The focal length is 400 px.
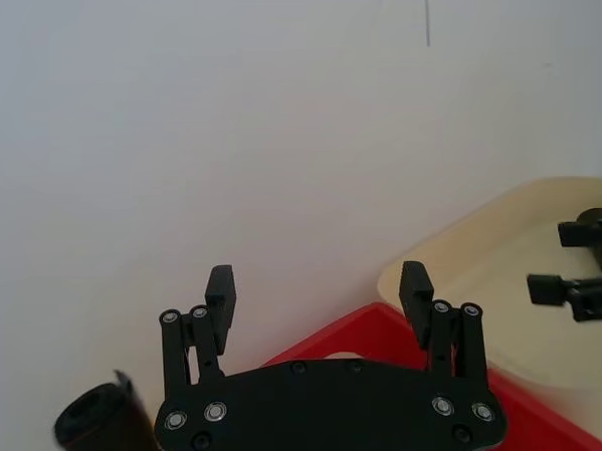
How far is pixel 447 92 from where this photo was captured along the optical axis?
0.428 metres

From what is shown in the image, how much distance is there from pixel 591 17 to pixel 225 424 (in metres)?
0.657

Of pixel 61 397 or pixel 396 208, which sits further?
pixel 396 208

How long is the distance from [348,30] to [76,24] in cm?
21.4

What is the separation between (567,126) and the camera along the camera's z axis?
0.549 metres

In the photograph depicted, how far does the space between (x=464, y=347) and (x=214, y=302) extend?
0.317ft

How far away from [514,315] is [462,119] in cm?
23.6

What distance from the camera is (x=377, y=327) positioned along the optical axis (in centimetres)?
43.1

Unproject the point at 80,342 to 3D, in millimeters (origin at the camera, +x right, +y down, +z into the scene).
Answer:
(-188, 100, 337)

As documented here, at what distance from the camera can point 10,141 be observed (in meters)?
0.270

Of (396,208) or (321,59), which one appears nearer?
(321,59)

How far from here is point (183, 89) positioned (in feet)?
1.004

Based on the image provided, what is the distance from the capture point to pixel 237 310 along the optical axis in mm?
402

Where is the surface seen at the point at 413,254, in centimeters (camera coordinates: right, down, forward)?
(13.9, 3.6, 48.7)

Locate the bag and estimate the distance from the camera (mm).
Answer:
(101, 421), 253 mm

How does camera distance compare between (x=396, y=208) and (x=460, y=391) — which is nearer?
(x=460, y=391)

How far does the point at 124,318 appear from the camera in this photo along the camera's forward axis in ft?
1.144

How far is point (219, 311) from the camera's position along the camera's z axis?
15.8 cm
